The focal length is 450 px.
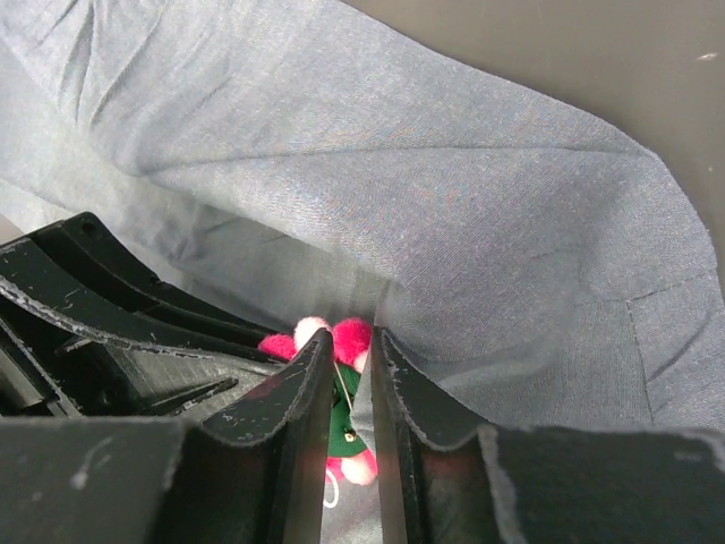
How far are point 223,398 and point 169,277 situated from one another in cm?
9.9

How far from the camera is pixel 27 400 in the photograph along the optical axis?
15.1 cm

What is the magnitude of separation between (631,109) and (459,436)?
0.127m

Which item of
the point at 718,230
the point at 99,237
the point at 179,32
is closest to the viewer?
the point at 718,230

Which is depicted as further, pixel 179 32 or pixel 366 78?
pixel 179 32

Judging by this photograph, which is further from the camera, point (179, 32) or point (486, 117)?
point (179, 32)

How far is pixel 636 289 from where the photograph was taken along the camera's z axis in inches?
5.48

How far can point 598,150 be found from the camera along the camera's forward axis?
0.459 ft

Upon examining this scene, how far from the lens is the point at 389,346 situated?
4.90 inches

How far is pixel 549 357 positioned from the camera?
0.494ft

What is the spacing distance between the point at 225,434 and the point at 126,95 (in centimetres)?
23.7

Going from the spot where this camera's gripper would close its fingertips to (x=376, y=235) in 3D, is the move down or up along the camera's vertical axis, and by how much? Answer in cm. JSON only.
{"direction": "up", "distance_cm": 3.3}

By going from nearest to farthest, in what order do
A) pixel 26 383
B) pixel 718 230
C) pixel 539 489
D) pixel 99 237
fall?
pixel 539 489
pixel 718 230
pixel 26 383
pixel 99 237

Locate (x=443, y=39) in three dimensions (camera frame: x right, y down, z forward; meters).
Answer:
(0.031, -0.090, 0.168)

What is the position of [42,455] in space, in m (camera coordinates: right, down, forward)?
(-0.023, 0.013, 0.032)

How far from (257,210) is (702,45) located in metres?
0.153

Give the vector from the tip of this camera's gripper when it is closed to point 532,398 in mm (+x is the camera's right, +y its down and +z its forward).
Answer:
(63, 22, 4)

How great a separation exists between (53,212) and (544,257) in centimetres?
31.3

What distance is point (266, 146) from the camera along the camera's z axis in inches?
7.18

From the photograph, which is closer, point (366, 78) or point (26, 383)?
point (26, 383)

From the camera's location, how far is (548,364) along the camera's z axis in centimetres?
15.1

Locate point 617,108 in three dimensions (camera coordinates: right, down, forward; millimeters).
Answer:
(82, -54, 141)

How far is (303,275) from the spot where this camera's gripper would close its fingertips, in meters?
0.059

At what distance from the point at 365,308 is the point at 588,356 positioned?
8.4 centimetres

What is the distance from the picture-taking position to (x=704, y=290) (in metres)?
0.131

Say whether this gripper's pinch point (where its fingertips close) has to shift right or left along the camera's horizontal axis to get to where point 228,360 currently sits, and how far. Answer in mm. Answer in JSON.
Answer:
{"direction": "left", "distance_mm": 46}

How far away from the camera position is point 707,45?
0.129 m
